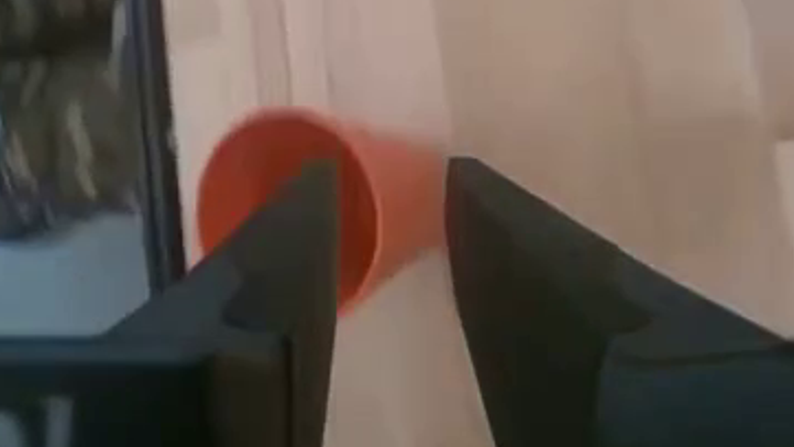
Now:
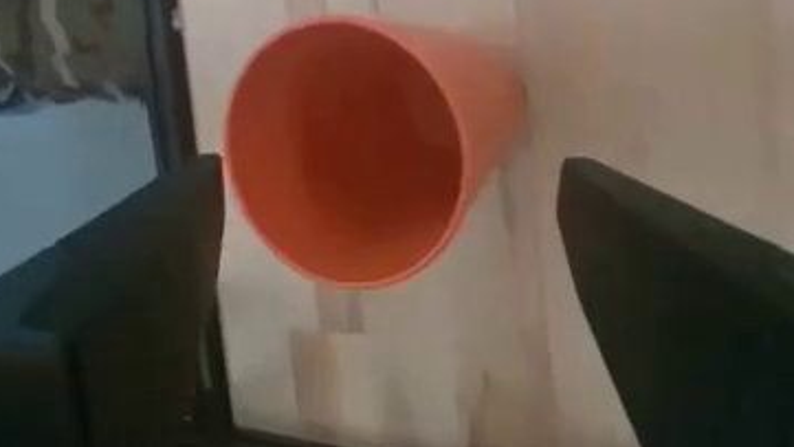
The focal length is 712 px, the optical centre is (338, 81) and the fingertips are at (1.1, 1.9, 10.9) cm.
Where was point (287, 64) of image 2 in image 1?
[250, 154]
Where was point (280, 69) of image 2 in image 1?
[244, 158]
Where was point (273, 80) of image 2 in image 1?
[239, 169]
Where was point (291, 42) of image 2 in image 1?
[253, 132]
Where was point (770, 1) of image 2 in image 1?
[645, 98]
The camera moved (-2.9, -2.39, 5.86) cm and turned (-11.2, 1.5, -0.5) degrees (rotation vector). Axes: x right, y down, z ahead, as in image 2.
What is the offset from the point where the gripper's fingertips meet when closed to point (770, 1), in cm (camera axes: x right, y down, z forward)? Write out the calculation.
Match in image 1: (645, 98)
Lens distortion: small
With the camera's turn undone = (645, 98) rotated by (11.2, -1.5, 0.5) degrees = (628, -39)
Shift in x = 628 - 770 = -142 px
Pixels from centre = 628 - 338 = 290 px
Depth = (focal length * move right - pixels from centre * move ahead) / shift = (712 * (-2.9) - 290 * 5.86) / (-142) = (-2064.8 - 1699.4) / (-142) = -3764.2 / (-142) = 26.5 cm
Right of the camera: about 16.3 cm
Down from the camera: about -3.0 cm
Offset = (right, down, depth) - fingertips = (16.3, -3.0, 26.5) - (1.1, 1.9, 10.9) = (15.2, -4.9, 15.6) cm
If I closed now, would that point be between the fingertips? no
